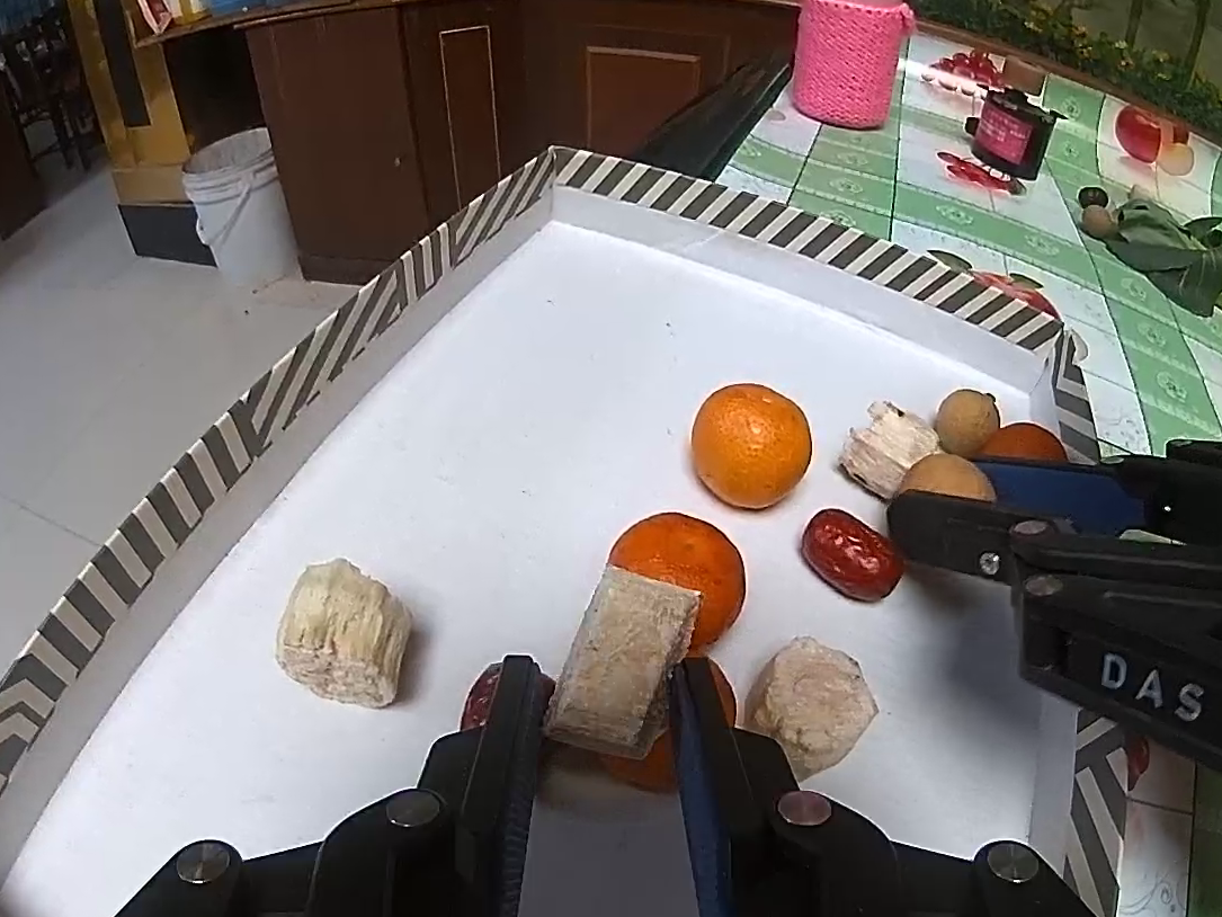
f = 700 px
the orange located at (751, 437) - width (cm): 3.2
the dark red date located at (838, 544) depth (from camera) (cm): 17.3
